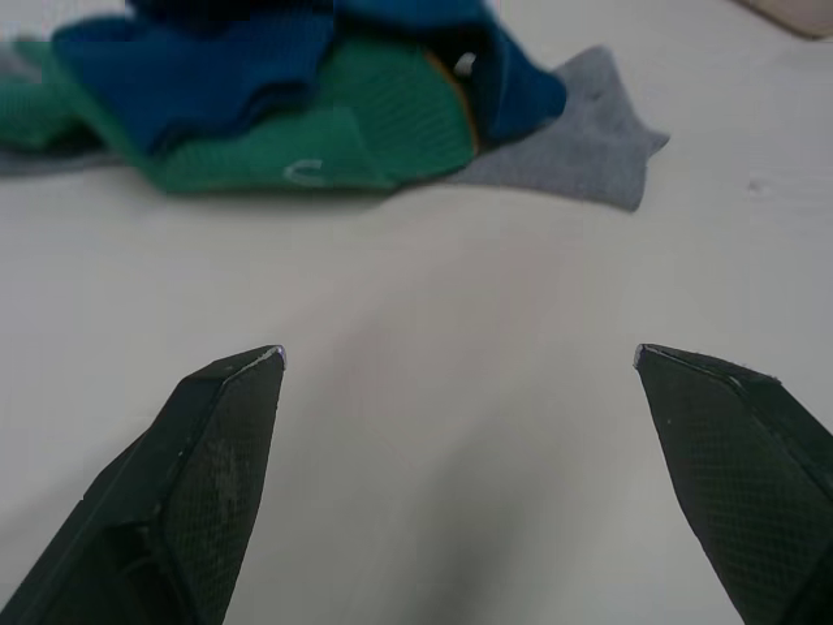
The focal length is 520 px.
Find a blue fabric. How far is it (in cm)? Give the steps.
Pixel: (175, 83)
Edge pixels: (85, 86), (315, 78)
Apparent span = sqrt((315 - 85)^2 + (86 - 78)^2) = 230 px
Actual span: about 7.6 cm
Distance = focal length * actual span / apparent span = 520 * 7.6 / 230 = 17.2 cm
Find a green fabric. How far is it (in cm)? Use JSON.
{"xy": [385, 123], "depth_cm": 19.9}
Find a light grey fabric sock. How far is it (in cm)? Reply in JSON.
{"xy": [591, 155], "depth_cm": 24.7}
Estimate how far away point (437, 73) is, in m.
0.207
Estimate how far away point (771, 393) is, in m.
0.071
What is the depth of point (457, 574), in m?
0.141
